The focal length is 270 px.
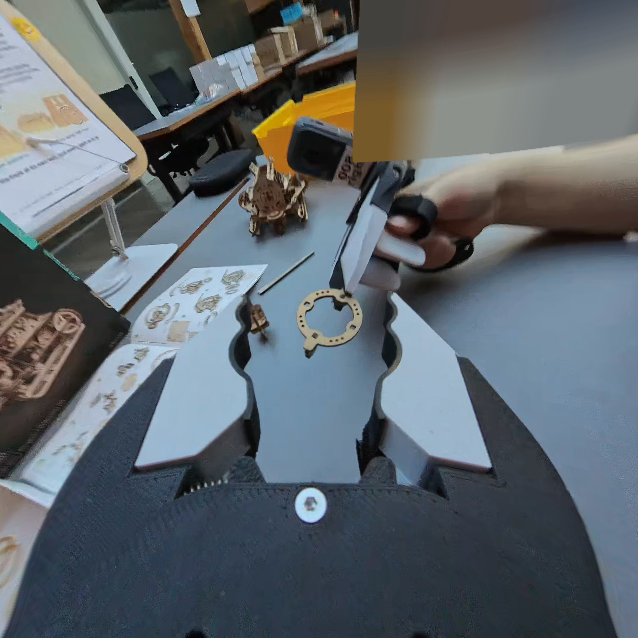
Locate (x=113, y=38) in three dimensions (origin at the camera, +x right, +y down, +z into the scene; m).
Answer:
(-2.864, -3.911, 3.731)

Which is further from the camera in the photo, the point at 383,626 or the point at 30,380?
the point at 30,380

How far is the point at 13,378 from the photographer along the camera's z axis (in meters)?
0.257

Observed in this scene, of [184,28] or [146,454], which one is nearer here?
[146,454]

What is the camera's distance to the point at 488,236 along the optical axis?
0.981ft

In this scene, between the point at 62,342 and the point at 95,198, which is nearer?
the point at 62,342

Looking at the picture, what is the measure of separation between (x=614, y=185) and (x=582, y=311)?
0.349ft

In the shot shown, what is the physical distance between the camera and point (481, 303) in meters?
0.244

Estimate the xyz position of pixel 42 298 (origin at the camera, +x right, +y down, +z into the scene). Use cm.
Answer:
(-28.4, -2.1, 27.5)

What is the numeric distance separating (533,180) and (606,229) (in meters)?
0.088

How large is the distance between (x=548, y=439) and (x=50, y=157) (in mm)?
573

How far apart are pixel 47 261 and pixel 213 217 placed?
320 millimetres

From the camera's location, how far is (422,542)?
0.149 feet

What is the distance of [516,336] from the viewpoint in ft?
0.703

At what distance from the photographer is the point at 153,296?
1.324ft

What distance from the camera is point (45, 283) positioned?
0.908ft

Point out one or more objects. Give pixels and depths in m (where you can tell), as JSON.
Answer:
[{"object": "open instruction booklet", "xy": [196, 303], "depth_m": 0.337}, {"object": "thin wooden stick", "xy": [286, 272], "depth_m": 0.349}, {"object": "flat wooden ring", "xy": [329, 319]}, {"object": "page stand", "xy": [52, 121], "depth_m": 0.340}, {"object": "black box", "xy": [45, 345], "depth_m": 0.278}, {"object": "pin", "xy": [259, 319], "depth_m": 0.285}]

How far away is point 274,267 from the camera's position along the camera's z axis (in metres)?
0.370
